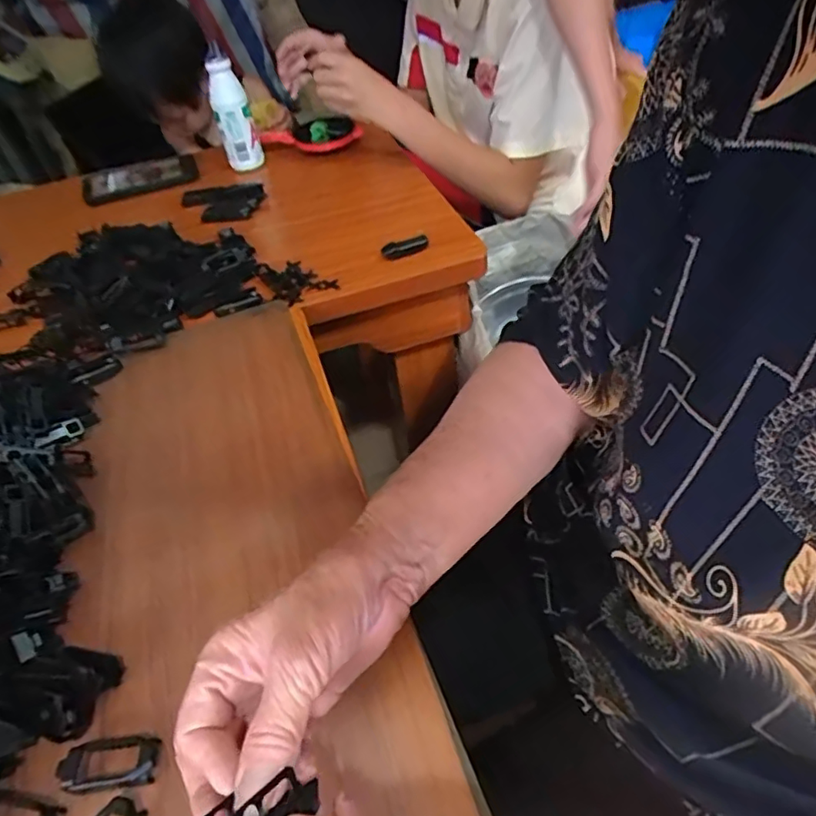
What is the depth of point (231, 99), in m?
0.81
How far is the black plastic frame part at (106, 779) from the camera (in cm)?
31.2
